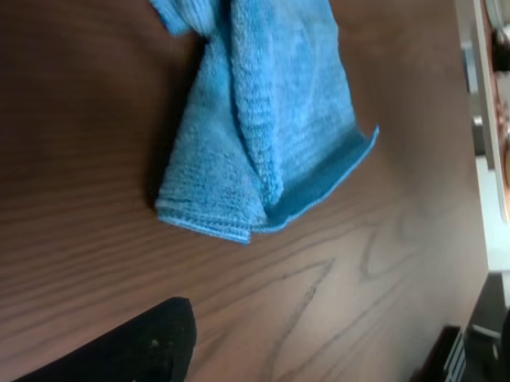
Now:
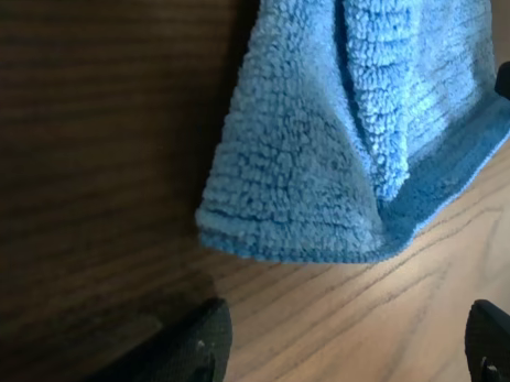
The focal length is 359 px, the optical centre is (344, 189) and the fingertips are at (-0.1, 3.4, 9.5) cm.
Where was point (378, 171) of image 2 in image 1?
[264, 186]
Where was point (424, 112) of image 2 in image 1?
[299, 152]
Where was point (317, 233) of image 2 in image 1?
[221, 210]
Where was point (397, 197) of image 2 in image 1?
[278, 202]
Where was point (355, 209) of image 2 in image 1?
[243, 200]
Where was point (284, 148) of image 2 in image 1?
[202, 166]
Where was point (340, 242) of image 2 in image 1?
[235, 216]
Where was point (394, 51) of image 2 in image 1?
[263, 117]
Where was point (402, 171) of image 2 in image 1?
[279, 185]
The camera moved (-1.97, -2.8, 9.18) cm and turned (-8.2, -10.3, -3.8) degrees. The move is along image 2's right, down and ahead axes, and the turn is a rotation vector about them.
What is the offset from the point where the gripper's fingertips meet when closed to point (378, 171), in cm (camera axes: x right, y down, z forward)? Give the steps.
Match in image 1: (264, 186)
Lens distortion: small
Without the rotation = (264, 186) rotated by (8.2, 10.3, 3.8) degrees = (331, 132)
Disparity in x = 331 - 378 = -47 px
Pixels from centre = 331 - 344 = -13 px
Depth = (focal length · move right - pixels from centre · move ahead) / disparity = (359 · (-1.97) - (-13) · 9.18) / (-47) = (-707.23 - (-119.34)) / (-47) = -587.89 / (-47) = 12.5 cm
Right of the camera = (x - centre x) · depth / focal length = (378 - 344) · 12.5 / 359 = 1.2 cm
Down from the camera = (y - centre y) · depth / focal length = (171 - 189) · 12.5 / 359 = -0.6 cm
From the fingertips = (right, down, depth) - fingertips = (1.2, -0.6, 12.5) - (-0.1, 3.4, 9.5) = (1.3, -4.0, 3.0) cm
Would closing now pinch that exact spot? no
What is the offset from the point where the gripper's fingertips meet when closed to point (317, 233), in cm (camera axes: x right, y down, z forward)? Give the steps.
Match in image 1: (221, 210)
Lens distortion: small
Without the rotation = (221, 210) rotated by (8.2, 10.3, 3.8) degrees = (290, 153)
Disparity in y = 153 - 233 = -80 px
Pixels from centre = 153 - 189 = -36 px
Depth = (focal length · move down - pixels from centre · move ahead) / disparity = (359 · (-2.8) - (-36) · 9.18) / (-80) = (-1005.2 - (-330.48)) / (-80) = -674.72 / (-80) = 8.4 cm
Right of the camera = (x - centre x) · depth / focal length = (317 - 344) · 8.4 / 359 = -0.6 cm
Down from the camera = (y - centre y) · depth / focal length = (233 - 189) · 8.4 / 359 = 1.0 cm
From the fingertips = (right, down, depth) - fingertips = (-0.6, 1.0, 8.4) - (-0.1, 3.4, 9.5) = (-0.5, -2.4, -1.1) cm
Would closing now pinch that exact spot? no
